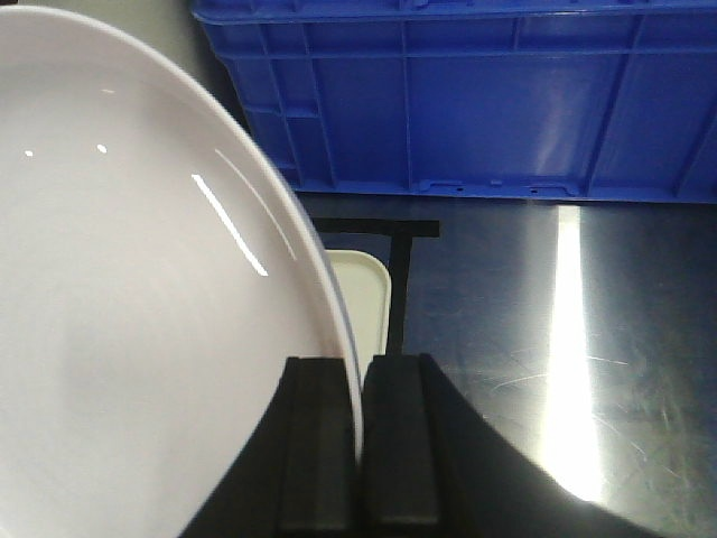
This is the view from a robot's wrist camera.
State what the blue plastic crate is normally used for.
Storing or carrying things
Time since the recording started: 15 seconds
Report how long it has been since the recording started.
15 seconds
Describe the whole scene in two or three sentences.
A large, smooth white dish is close to the camera on the left, beside the dark fingers of a gripper. Behind them is a shiny metal surface with a bright streak of reflected light, a black strip and a cream-coloured object. A blue plastic crate stands at the back.
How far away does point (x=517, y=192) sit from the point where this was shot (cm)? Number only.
44.4
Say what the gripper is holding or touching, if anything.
A white dish, by its rim
